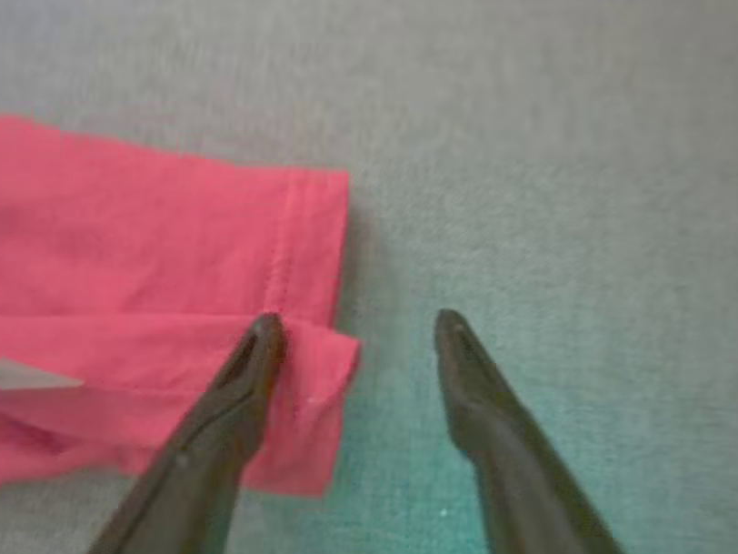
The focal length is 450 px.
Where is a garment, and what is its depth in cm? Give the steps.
Position in the image: (78, 255)
Endpoints: (63, 132), (63, 471)
Size in pixels = 471 - 132 = 339 px
Real size ≈ 9.8 cm
Distance from the camera = focal length × real size / size in pixels = 450 × 9.8 / 339 = 13.0 cm
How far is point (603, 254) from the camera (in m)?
0.139
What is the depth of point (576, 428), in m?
0.123
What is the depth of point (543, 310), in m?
0.133
